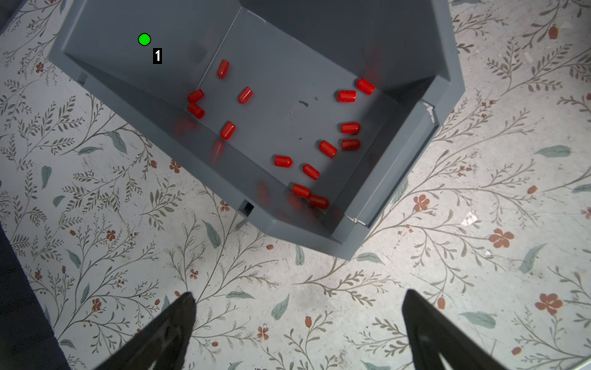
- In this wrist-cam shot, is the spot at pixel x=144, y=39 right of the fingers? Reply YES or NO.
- NO
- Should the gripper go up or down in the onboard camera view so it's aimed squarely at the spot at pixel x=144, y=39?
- Up
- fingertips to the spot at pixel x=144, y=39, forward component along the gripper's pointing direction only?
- About 14.0 centimetres
